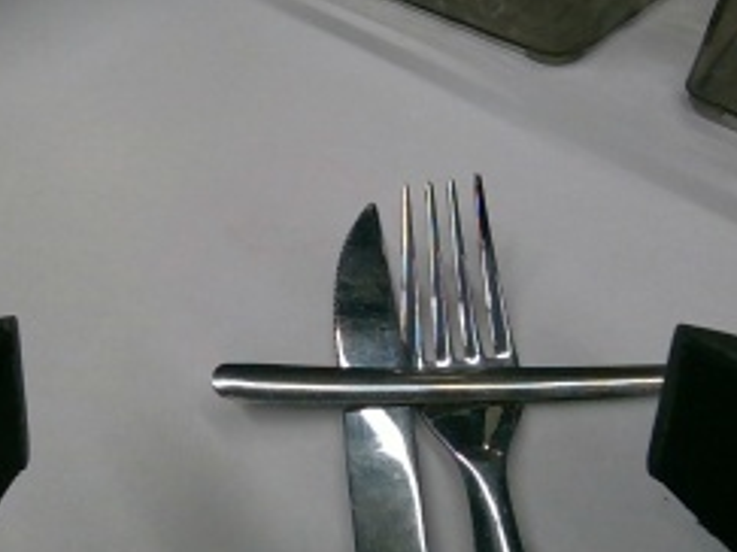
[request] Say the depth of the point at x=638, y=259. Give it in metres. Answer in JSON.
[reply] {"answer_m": 0.167}
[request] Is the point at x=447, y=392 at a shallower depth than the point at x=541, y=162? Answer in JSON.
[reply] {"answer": true}
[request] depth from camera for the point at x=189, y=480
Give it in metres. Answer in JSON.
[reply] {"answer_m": 0.133}
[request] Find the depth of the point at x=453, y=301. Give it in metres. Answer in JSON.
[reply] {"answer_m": 0.159}
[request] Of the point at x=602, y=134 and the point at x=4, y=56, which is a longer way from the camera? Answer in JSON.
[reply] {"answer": "point at x=4, y=56"}
